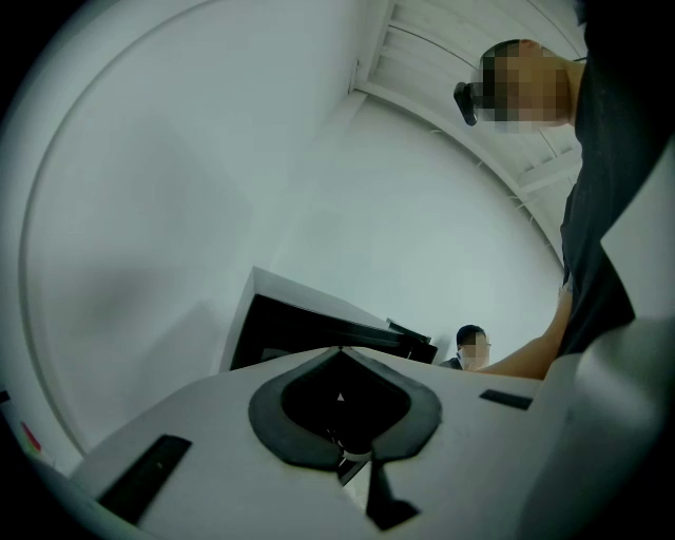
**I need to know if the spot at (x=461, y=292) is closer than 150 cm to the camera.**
Yes.

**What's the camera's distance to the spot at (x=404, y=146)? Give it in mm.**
The range from the camera to the spot at (x=404, y=146) is 1013 mm.

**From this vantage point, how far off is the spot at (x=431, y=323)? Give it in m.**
The spot at (x=431, y=323) has a depth from the camera of 1.014 m.

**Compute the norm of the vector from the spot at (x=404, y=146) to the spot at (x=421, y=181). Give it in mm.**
The straight-line distance between the spot at (x=404, y=146) and the spot at (x=421, y=181) is 333 mm.

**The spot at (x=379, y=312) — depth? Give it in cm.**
The depth of the spot at (x=379, y=312) is 97.8 cm.

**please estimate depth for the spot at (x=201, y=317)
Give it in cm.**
The spot at (x=201, y=317) has a depth from the camera of 55.4 cm.

